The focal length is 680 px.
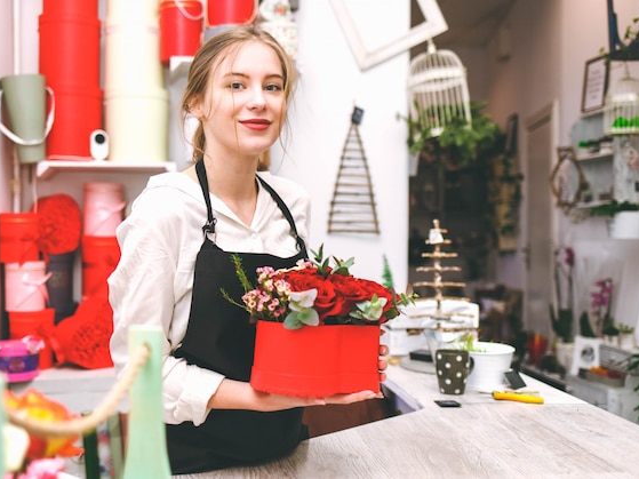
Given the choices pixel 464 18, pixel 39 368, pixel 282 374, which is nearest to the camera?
pixel 282 374

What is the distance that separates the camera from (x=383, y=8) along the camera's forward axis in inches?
121

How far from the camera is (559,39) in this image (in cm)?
546

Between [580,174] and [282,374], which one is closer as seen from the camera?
[282,374]

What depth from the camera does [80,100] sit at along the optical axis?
2.71 meters

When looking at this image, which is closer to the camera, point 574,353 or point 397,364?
point 397,364

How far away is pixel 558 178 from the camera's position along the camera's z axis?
16.8ft

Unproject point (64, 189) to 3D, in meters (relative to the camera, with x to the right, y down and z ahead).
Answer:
(-1.10, -0.22, 2.90)

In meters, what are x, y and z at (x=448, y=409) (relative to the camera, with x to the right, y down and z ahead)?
(0.32, 0.42, 1.70)

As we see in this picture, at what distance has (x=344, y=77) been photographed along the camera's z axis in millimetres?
3063

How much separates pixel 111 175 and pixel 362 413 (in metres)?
1.58

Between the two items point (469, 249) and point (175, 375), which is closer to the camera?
point (175, 375)

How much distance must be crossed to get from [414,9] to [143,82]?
451 centimetres

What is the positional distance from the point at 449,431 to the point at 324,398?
506 millimetres

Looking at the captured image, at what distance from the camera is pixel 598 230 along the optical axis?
4683 mm

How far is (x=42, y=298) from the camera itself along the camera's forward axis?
2.60 meters

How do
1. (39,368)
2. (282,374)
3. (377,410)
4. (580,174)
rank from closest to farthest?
(282,374) → (377,410) → (39,368) → (580,174)

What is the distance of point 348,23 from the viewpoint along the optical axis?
3032 mm

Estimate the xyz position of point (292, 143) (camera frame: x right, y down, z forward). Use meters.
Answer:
(-0.12, -0.42, 2.97)

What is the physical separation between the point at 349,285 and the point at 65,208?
2.01m

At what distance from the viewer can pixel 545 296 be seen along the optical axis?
19.2 ft

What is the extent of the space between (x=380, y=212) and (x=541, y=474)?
195cm

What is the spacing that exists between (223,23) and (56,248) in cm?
113
